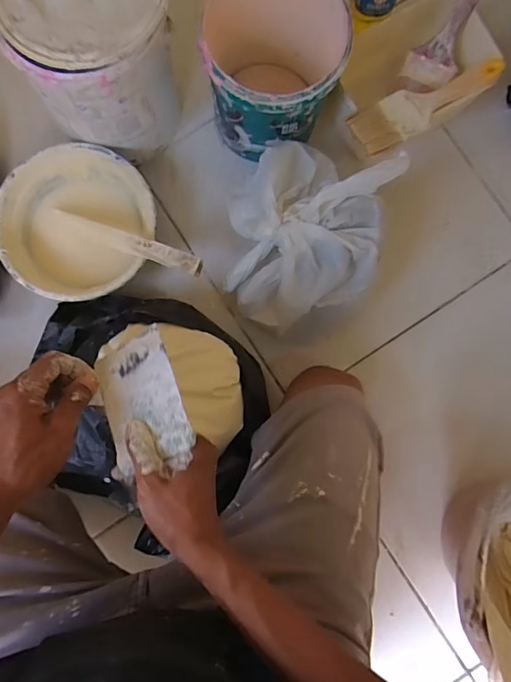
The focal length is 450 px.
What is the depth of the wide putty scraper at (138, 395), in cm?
37.8
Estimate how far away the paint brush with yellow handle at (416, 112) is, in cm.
55.3
